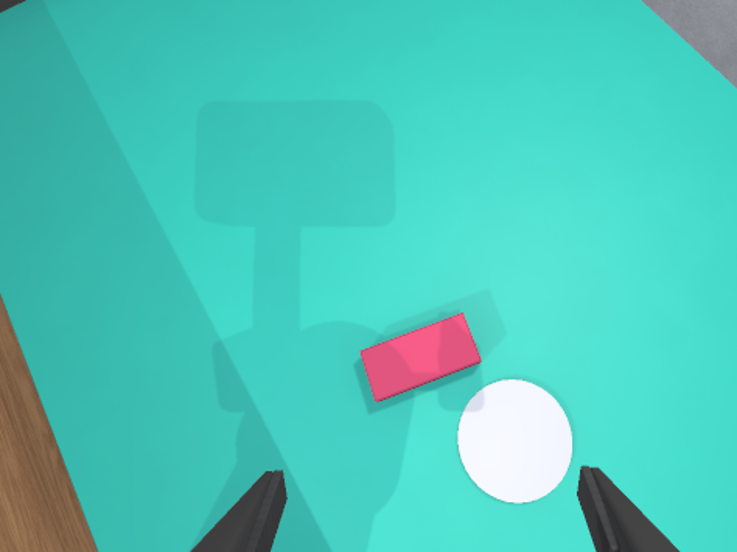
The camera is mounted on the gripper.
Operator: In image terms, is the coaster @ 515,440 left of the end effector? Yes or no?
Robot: no
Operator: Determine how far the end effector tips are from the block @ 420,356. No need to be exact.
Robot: 11 inches
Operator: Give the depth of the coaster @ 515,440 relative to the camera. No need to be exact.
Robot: 15 inches
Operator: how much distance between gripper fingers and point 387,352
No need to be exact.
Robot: 11 inches
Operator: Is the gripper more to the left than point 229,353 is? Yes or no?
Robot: no
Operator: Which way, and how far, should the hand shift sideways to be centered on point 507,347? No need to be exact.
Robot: 3 inches to the right
